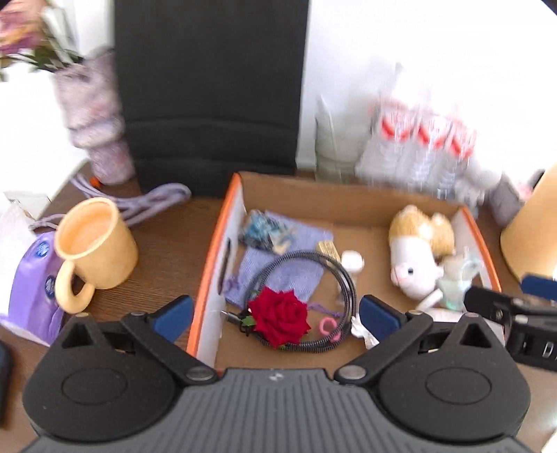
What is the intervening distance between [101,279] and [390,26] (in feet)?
1.680

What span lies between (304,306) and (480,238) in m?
0.257

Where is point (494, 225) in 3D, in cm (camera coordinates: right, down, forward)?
(44.2, -1.7, 39.4)

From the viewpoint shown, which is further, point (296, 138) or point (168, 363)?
point (296, 138)

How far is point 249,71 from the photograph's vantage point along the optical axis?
0.245 metres

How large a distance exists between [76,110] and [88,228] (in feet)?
0.612

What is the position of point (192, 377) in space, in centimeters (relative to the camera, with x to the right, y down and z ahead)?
(-2.1, 3.6, 5.6)

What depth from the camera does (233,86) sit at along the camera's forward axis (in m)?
0.261

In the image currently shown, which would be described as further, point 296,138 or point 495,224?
point 495,224

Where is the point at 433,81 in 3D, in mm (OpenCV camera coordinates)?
(230, -224, 281)

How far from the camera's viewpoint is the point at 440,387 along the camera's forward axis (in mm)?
43

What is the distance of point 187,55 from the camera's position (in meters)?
0.235

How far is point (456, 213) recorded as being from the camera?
1.053ft

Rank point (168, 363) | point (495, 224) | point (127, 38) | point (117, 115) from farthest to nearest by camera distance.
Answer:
1. point (495, 224)
2. point (117, 115)
3. point (127, 38)
4. point (168, 363)

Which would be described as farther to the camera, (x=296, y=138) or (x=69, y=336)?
(x=296, y=138)

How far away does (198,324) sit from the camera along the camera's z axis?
0.644 feet

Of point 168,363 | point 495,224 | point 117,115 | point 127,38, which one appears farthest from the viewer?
point 495,224

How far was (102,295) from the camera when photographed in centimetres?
27.3

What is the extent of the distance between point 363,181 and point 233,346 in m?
0.335

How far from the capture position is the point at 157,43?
0.221 metres

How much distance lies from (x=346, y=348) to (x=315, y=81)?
1.203 feet

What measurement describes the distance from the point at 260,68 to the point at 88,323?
27.5 cm

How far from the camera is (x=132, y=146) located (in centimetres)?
33.3
